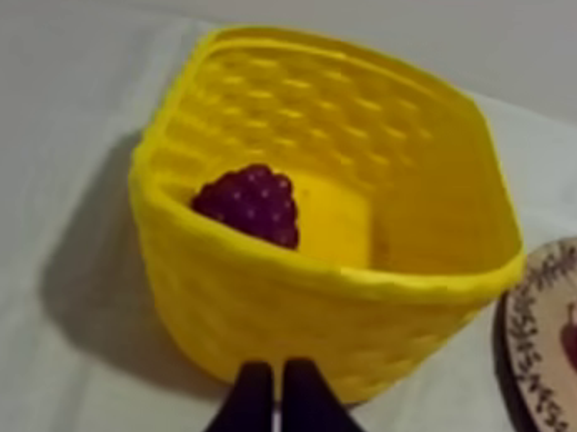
Q1. Range to the spot at pixel [542, 65]? I need it in cm. Tell me briefly.
A1. Looks like 68.4 centimeters.

Q2. Range to the spot at pixel [527, 178]? I need it in cm. Tell me briefly.
A2. Looks like 59.0 centimeters.

Q3. Range to the spot at pixel [384, 160]? I need it in cm. Tell me briefly.
A3. Looks like 46.8 centimeters.

Q4. Range to the basket near [268, 326]? I need it in cm. Tell me briefly.
A4. Looks like 28.1 centimeters.

Q5. Range to the spot at pixel [213, 366]? I need it in cm. Tell me briefly.
A5. Looks like 32.1 centimeters.

Q6. Range to the spot at pixel [478, 143]? I need it in cm. Tell me briefly.
A6. Looks like 39.9 centimeters.

